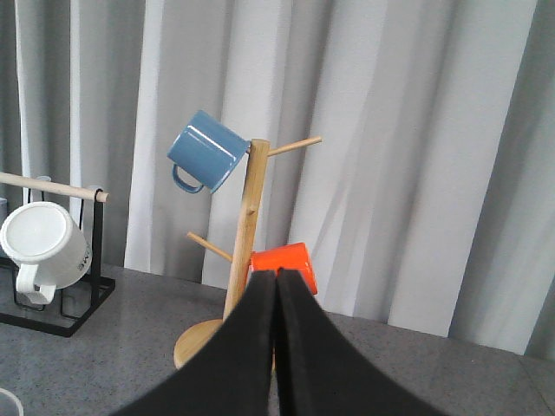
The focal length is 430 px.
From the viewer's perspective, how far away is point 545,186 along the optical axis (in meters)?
0.590

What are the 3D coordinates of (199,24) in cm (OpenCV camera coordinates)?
(-10.7, -24.6, 60.9)

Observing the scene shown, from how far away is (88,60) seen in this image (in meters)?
0.638

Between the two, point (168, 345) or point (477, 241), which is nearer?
point (168, 345)

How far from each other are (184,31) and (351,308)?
0.494 metres

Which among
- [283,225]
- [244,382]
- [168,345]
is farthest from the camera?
[283,225]

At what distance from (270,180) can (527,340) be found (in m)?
0.470

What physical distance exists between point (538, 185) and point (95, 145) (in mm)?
660

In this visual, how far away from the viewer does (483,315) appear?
0.669m

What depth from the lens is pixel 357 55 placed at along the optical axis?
1.877 feet

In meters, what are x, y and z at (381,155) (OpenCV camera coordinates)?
(0.153, -0.061, 0.613)

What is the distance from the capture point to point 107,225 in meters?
0.744

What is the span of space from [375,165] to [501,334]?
335 mm

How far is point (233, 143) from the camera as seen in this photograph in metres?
0.452

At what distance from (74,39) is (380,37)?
0.433m

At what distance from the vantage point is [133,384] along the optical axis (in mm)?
492

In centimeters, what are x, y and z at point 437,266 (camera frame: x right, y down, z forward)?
(24.4, 10.3, 64.2)

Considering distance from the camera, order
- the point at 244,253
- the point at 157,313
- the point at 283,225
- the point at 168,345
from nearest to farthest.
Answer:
the point at 244,253
the point at 168,345
the point at 157,313
the point at 283,225

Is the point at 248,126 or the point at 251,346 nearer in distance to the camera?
the point at 251,346

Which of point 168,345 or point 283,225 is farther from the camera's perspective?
point 283,225

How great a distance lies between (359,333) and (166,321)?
28.8 centimetres

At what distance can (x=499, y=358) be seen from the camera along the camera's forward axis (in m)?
0.653

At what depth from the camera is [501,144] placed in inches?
23.72
